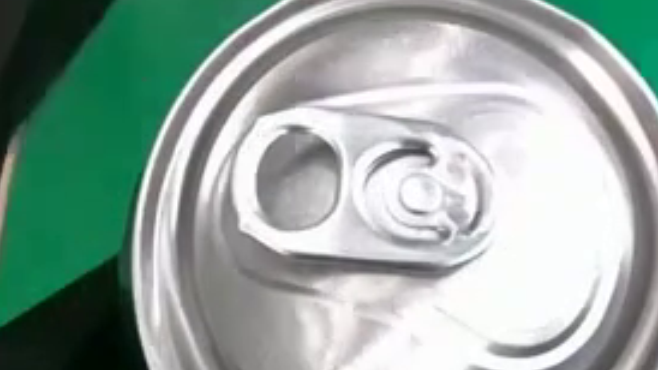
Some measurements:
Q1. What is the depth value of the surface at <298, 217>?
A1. 3.2 in

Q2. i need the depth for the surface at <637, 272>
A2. 3.2 in

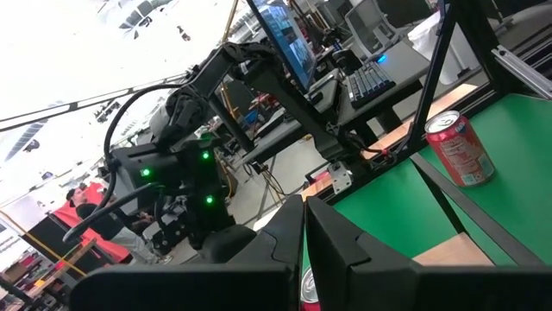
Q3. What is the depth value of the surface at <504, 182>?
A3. 17.1 in

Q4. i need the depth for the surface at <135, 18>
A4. 142.6 in

